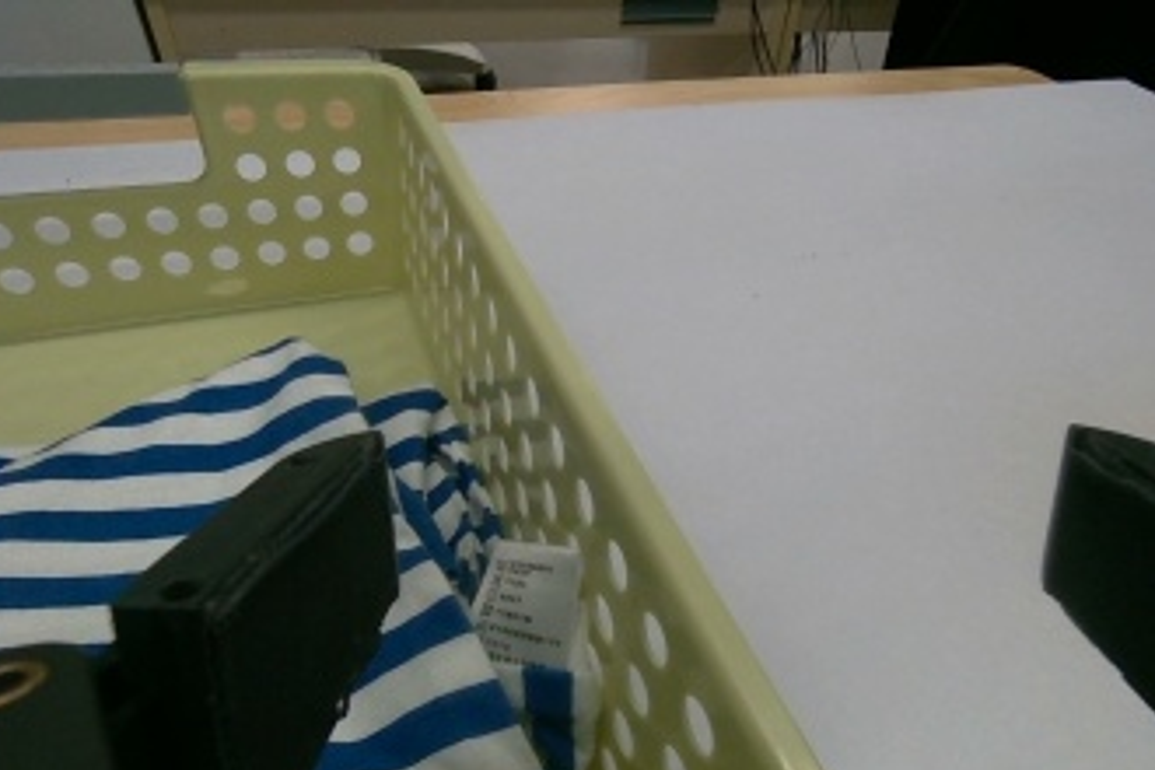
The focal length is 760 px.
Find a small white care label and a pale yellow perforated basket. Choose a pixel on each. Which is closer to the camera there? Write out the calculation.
Small white care label: pixel (526, 603), depth ≈ 15.0 cm
Pale yellow perforated basket: pixel (82, 295), depth ≈ 24.9 cm
Depths: 15.0 < 24.9
Closer: small white care label
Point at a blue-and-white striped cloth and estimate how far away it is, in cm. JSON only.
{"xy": [33, 530], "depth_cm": 16.6}
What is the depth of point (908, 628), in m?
0.207
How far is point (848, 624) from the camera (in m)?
0.207
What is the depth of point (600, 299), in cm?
30.8
